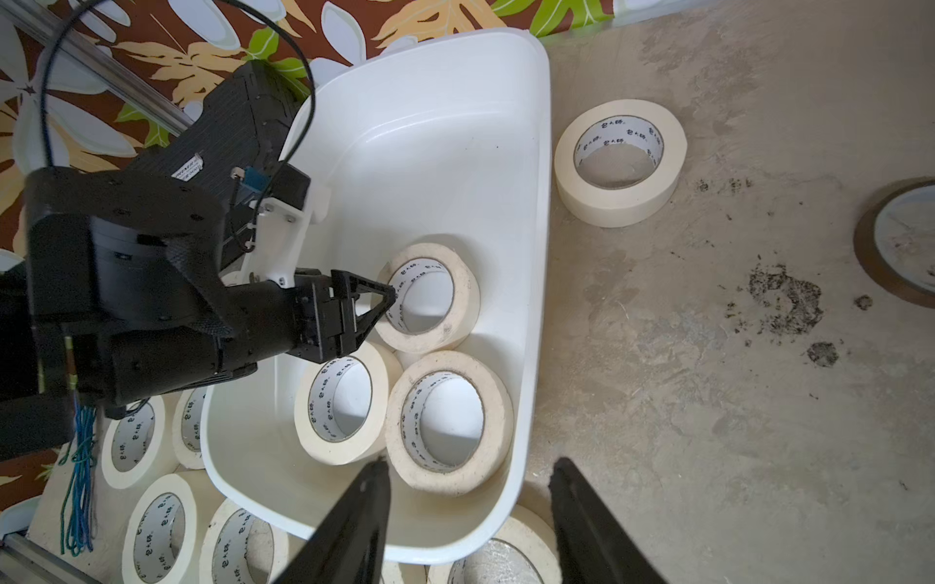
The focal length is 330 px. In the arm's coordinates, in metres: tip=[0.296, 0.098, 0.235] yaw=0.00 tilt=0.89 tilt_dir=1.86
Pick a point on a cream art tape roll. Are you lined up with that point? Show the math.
Cream art tape roll: pixel (316, 410)
Where the gripper would land if it went straight down: (552, 447)
Offset right in the image ≈ -0.242 m
Offset up in the image ≈ 0.031 m
Image right, in the arm's axes = (cos(yaw), sin(yaw)) = (cos(0.00), sin(0.00)) = (1.000, 0.000)
Image up, in the arm's axes = (-sin(yaw), cos(yaw)) = (0.000, 1.000)
Move = offset right × image right + offset up × image up = -0.242 × (1.000, 0.000) + 0.031 × (0.000, 1.000) = (-0.242, 0.031) m
Target = tip + move = (0.296, 0.098) + (-0.242, 0.031) = (0.054, 0.129) m
Distance to move = √((-0.242)² + 0.031²) = 0.244 m
Lined up (within 0.02 m)? 0.244 ≥ 0.02, so no
